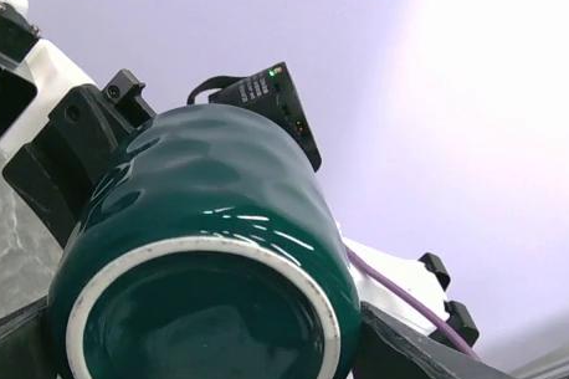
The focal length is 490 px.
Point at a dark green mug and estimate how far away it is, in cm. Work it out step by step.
Position in the image: (204, 303)
Edges: (50, 324), (341, 239)
Size in the image = √((341 - 50)² + (324 - 239)²) = 303 px
True size ≈ 7.5 cm
Distance from the camera = focal length · true size / size in the image = 490 · 7.5 / 303 = 12.1 cm
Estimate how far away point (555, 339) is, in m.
0.780
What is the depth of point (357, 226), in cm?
80.1
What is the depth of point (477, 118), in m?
0.709
